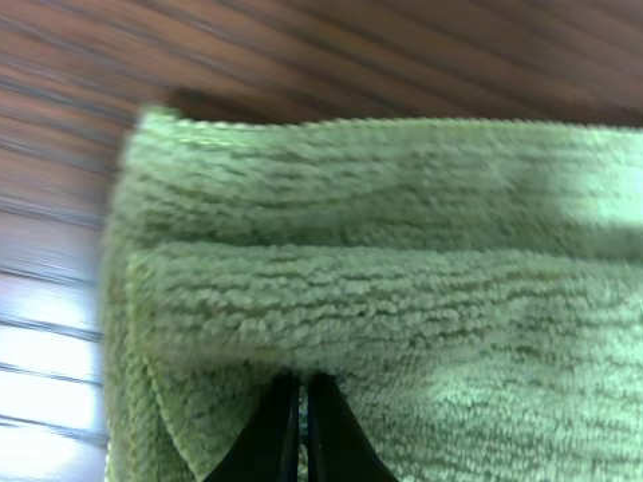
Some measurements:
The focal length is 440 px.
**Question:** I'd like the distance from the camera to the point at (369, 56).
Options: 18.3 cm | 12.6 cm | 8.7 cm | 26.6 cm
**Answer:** 8.7 cm

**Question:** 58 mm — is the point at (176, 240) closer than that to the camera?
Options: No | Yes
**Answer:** No

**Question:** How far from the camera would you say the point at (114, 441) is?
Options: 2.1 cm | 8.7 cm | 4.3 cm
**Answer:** 8.7 cm

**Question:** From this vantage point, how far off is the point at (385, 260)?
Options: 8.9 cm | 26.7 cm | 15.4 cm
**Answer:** 8.9 cm

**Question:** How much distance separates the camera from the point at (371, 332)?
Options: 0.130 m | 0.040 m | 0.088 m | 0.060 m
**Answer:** 0.088 m

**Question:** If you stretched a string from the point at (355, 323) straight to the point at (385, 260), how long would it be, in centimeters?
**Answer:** 1.4 cm

